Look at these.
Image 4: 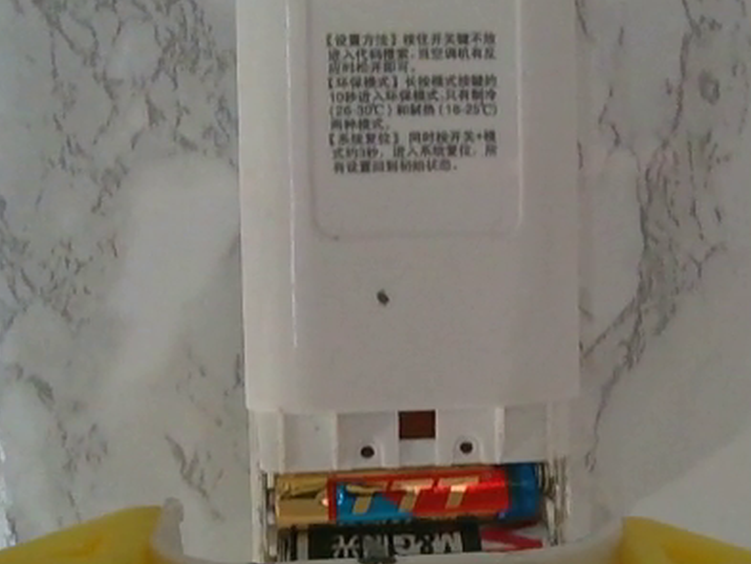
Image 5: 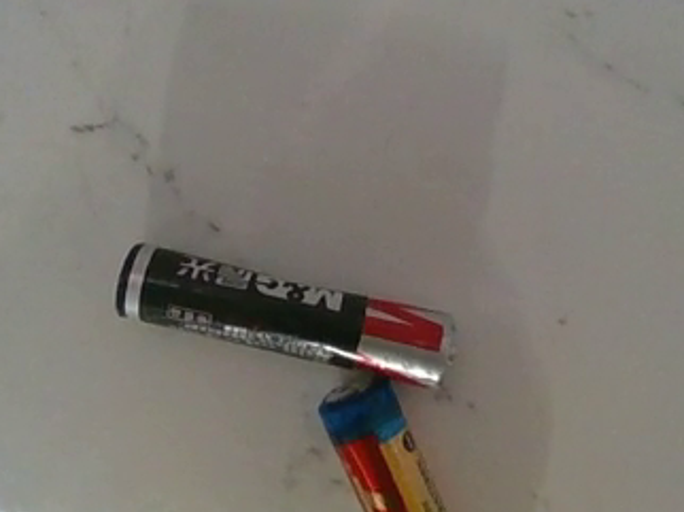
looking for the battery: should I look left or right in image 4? right
